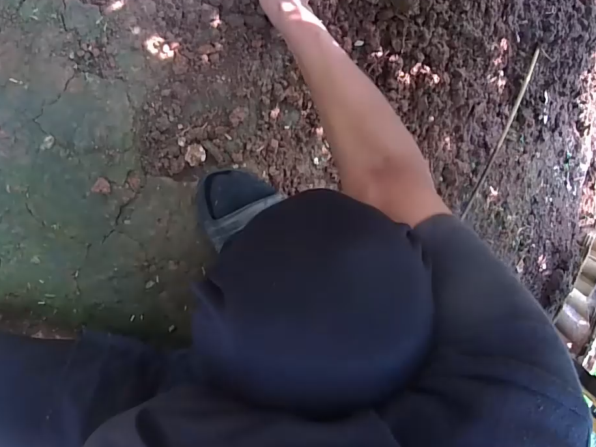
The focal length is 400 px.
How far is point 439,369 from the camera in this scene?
166 millimetres

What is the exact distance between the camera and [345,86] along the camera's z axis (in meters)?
0.35

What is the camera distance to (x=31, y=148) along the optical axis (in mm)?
350

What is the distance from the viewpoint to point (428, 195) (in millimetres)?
270

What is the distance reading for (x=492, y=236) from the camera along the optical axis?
1.00 metres

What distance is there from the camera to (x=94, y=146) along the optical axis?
0.40 m

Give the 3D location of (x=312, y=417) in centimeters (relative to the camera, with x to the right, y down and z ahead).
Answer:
(1.0, 8.9, 17.0)

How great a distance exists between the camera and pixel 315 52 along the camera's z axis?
362mm

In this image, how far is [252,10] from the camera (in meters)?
0.46

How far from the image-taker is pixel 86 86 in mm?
377
